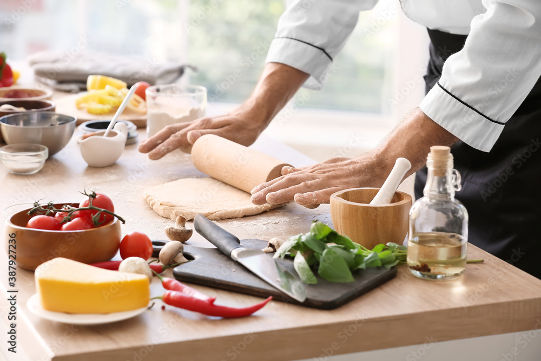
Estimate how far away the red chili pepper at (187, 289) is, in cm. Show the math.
Endpoints: (152, 273), (215, 298)
True size ≈ 8.4 cm
Apparent size = √((215 − 152)² + (298 − 273)²) = 68 px
Focal length ≈ 1160 px
Distance = focal length × true size ÷ apparent size = 1160 × 8.4 ÷ 68 = 143.3 cm
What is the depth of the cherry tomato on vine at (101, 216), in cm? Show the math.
Endpoints: (94, 191), (94, 227)
True size ≈ 4.8 cm
Apparent size = 227 − 191 = 36 px
Distance = focal length × true size ÷ apparent size = 1160 × 4.8 ÷ 36 = 154.7 cm
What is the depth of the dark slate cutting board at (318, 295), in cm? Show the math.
Endpoints: (174, 268), (371, 289)
True size ≈ 25.1 cm
Apparent size = √((371 − 174)² + (289 − 268)²) = 198 px
Distance = focal length × true size ÷ apparent size = 1160 × 25.1 ÷ 198 = 147.1 cm
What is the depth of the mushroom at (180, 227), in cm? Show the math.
Endpoints: (166, 236), (185, 218)
True size ≈ 3.6 cm
Apparent size = √((185 − 166)² + (236 − 218)²) = 26 px
Distance = focal length × true size ÷ apparent size = 1160 × 3.6 ÷ 26 = 160.6 cm
